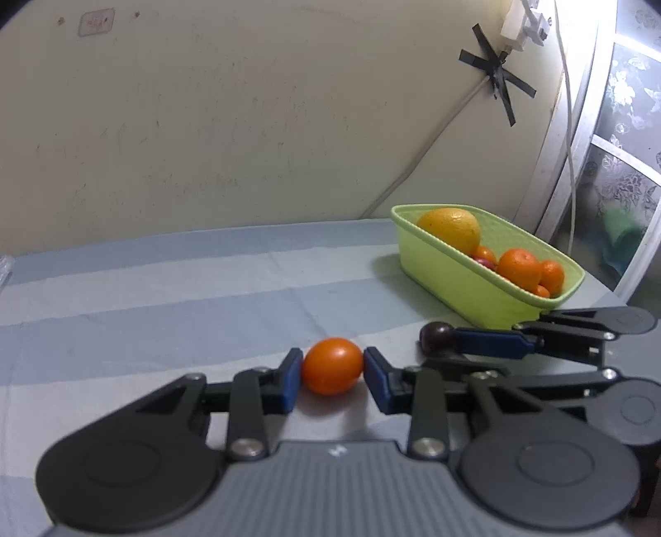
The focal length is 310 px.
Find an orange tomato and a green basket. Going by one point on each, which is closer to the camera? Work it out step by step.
Orange tomato: at (334, 364), depth ≈ 14.1 cm
Green basket: at (480, 295), depth ≈ 20.6 cm
Comparison: 14.1 < 20.6
Closer to the camera: orange tomato
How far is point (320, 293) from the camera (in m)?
0.233
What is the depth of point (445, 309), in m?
0.243
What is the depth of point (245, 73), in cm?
22.7
